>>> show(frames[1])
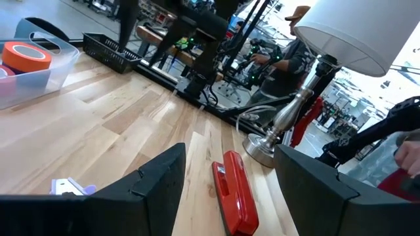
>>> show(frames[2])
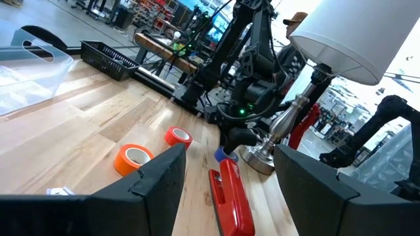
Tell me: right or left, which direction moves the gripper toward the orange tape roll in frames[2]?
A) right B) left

B) left

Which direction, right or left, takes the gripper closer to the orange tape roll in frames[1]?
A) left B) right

A) left

